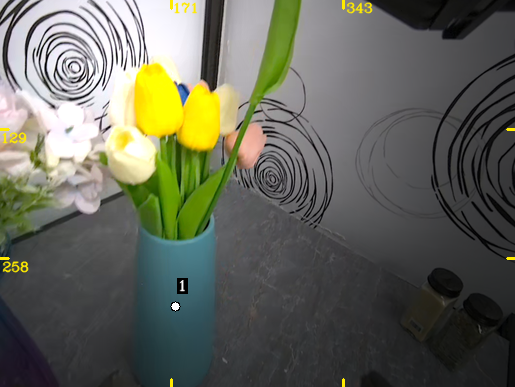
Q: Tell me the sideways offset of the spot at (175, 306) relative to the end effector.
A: left: 6.8 cm
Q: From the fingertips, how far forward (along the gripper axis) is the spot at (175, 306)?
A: 17.5 cm
